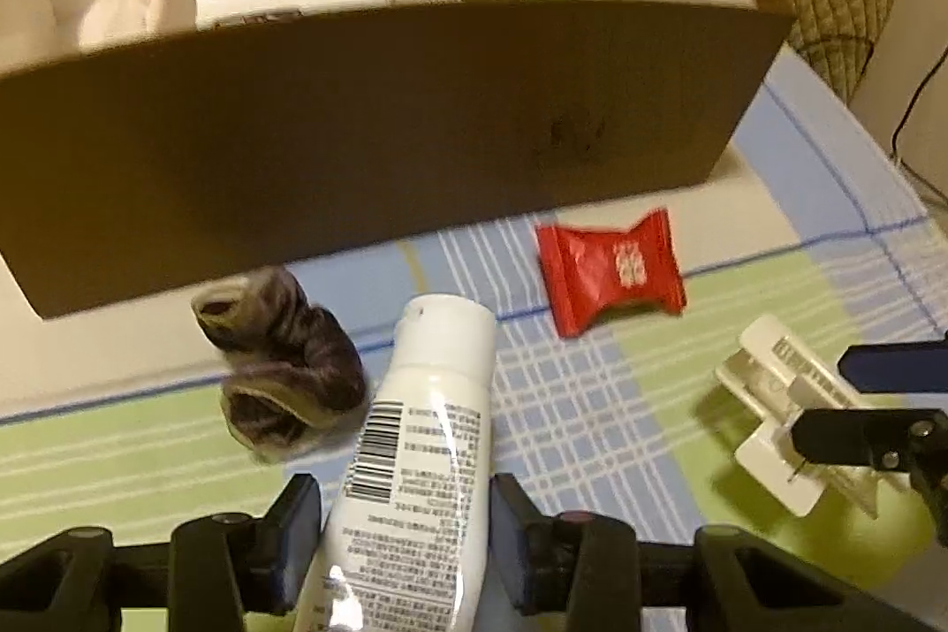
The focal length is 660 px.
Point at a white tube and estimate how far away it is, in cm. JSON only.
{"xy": [414, 476], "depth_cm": 14.3}
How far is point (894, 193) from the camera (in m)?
0.36
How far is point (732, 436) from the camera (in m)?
0.25
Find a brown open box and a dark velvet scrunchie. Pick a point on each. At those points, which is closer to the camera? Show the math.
Brown open box: pixel (335, 158), depth ≈ 22.9 cm
Dark velvet scrunchie: pixel (282, 370), depth ≈ 20.6 cm
Compare the depths: 20.6 < 22.9
Closer: dark velvet scrunchie
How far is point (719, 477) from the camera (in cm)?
24.0
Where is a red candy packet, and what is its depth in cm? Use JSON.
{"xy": [610, 286], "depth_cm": 26.4}
